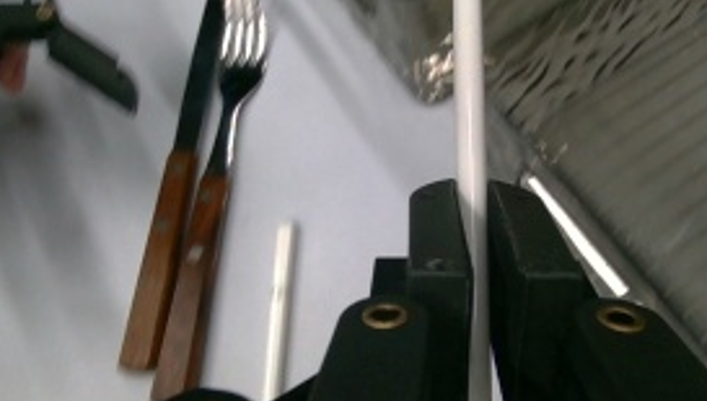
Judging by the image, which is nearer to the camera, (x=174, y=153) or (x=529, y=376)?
(x=529, y=376)

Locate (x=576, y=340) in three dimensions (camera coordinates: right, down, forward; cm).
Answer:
(2.7, 1.7, 6.5)

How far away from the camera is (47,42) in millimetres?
230

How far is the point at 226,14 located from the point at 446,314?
0.27 m

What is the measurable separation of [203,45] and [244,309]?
142 mm

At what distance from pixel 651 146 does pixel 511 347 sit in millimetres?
196

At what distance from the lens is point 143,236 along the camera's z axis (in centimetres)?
26.8

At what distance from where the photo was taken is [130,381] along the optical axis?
0.796 feet

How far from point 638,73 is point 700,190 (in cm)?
6.1

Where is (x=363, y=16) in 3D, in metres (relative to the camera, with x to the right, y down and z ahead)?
(0.005, -0.086, 0.263)

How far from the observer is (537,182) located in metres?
0.18

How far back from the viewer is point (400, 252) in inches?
9.37

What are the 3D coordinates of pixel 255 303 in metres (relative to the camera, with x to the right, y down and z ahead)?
(-0.040, 0.043, 0.243)

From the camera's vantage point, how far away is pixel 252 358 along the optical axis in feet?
0.77

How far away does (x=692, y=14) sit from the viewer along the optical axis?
0.794 feet

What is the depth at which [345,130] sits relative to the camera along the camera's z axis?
0.873 feet

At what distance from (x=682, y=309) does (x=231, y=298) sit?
0.597 ft

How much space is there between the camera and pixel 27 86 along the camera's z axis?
0.32 metres

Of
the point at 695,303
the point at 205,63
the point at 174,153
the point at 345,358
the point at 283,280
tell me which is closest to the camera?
the point at 345,358

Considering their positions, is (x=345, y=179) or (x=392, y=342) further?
(x=345, y=179)

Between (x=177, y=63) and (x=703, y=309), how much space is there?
10.66 inches

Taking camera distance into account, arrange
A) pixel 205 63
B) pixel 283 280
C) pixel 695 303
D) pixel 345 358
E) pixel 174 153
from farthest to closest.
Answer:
1. pixel 205 63
2. pixel 174 153
3. pixel 283 280
4. pixel 695 303
5. pixel 345 358
